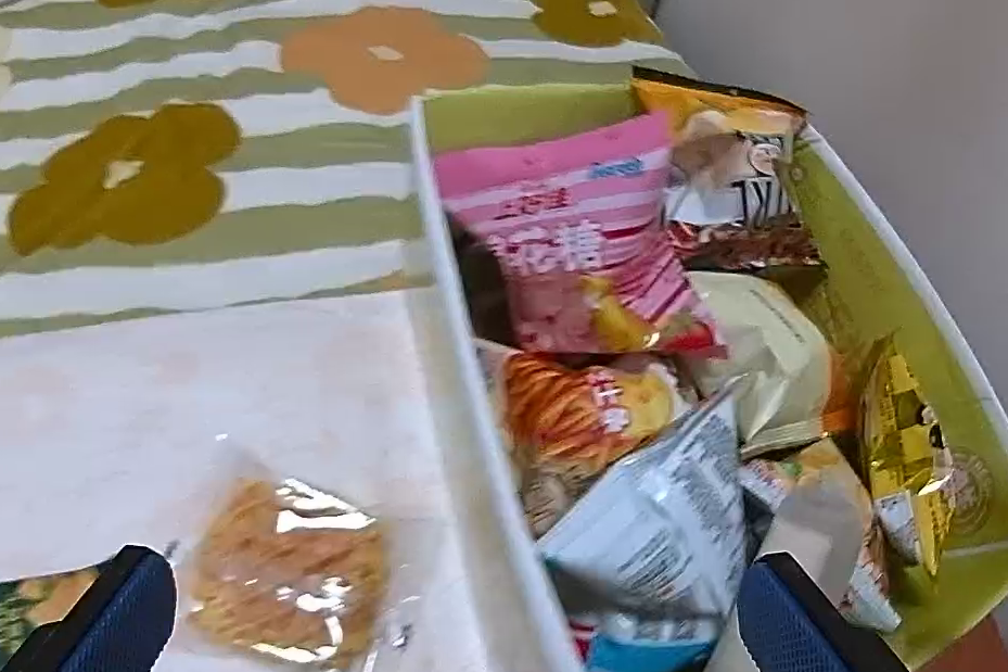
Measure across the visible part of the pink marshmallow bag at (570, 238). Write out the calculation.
True size: about 10.1 cm
Opposite edges: (551, 139), (594, 354)
Apparent size = sqrt((594 - 551)^2 + (354 - 139)^2) = 219 px
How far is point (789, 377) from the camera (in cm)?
27.7
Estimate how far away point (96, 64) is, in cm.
80.3
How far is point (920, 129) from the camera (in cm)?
71.8
